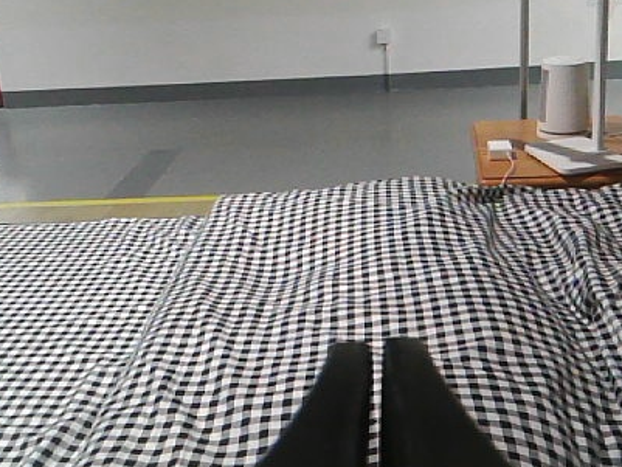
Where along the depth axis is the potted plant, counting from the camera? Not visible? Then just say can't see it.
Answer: can't see it
Find the real distance, not the image one, between the point at 512,194 and the point at 484,190.
Answer: Roughly 0.07 m.
Which is the more distant of the white cylinder and the point at 380,383? Not visible? Then just say can't see it.
Answer: The white cylinder.
